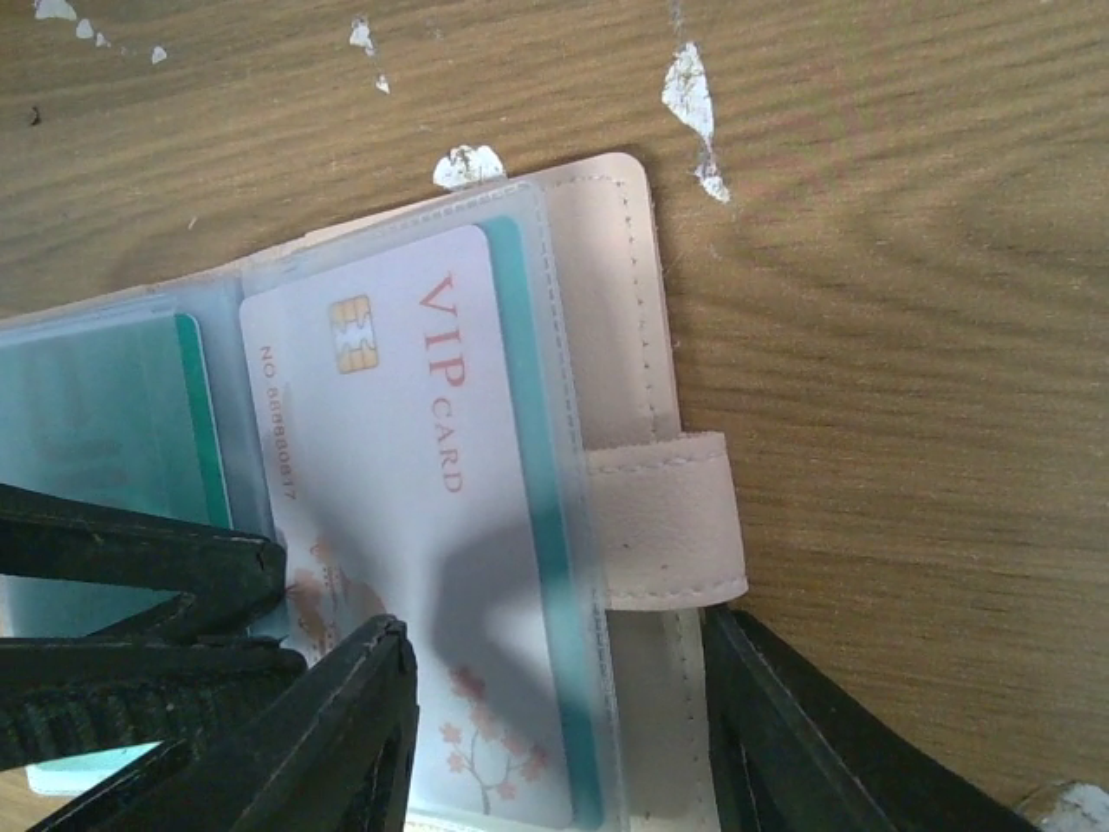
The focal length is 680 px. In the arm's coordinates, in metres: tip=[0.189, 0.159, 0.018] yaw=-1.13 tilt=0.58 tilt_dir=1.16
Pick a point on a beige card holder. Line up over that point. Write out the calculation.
Beige card holder: at (661, 481)
Spot straight below the gripper: (560, 651)
Gap right in the image: about 0.015 m
Gap up in the image: about 0.025 m
Image right, in the arm's axes = (cos(yaw), sin(yaw)) = (cos(-1.13), sin(-1.13)) = (0.427, -0.904)
Image up, in the arm's axes = (-sin(yaw), cos(yaw)) = (0.904, 0.427)
Move = gap right * image right + gap up * image up = 0.015 * (0.427, -0.904) + 0.025 * (0.904, 0.427) = (0.029, -0.003) m
Target = tip + move = (0.189, 0.159) + (0.029, -0.003) = (0.218, 0.156) m
Distance to move = sqrt(0.029^2 + (-0.003)^2) = 0.029 m
Already lined up (within 0.02 m)? 0.029 >= 0.02, so no
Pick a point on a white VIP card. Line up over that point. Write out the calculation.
White VIP card: at (375, 354)
Spot straight below the gripper: (560, 651)
Gap right in the image: about -0.028 m
Gap up in the image: about 0.043 m
Image right, in the arm's axes = (cos(yaw), sin(yaw)) = (cos(-1.13), sin(-1.13)) = (0.427, -0.904)
Image up, in the arm's axes = (-sin(yaw), cos(yaw)) = (0.904, 0.427)
Move = gap right * image right + gap up * image up = -0.028 * (0.427, -0.904) + 0.043 * (0.904, 0.427) = (0.027, 0.044) m
Target = tip + move = (0.189, 0.159) + (0.027, 0.044) = (0.216, 0.203) m
Distance to move = sqrt(0.027^2 + 0.044^2) = 0.052 m
Already lined up (within 0.02 m)? 0.052 >= 0.02, so no
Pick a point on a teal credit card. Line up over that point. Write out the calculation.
Teal credit card: at (106, 411)
Spot straight below the gripper: (560, 651)
Gap right in the image: about -0.092 m
Gap up in the image: about 0.035 m
Image right, in the arm's axes = (cos(yaw), sin(yaw)) = (cos(-1.13), sin(-1.13)) = (0.427, -0.904)
Image up, in the arm's axes = (-sin(yaw), cos(yaw)) = (0.904, 0.427)
Move = gap right * image right + gap up * image up = -0.092 * (0.427, -0.904) + 0.035 * (0.904, 0.427) = (-0.008, 0.098) m
Target = tip + move = (0.189, 0.159) + (-0.008, 0.098) = (0.181, 0.257) m
Distance to move = sqrt((-0.008)^2 + 0.098^2) = 0.098 m
Already lined up (within 0.02 m)? 0.098 >= 0.02, so no
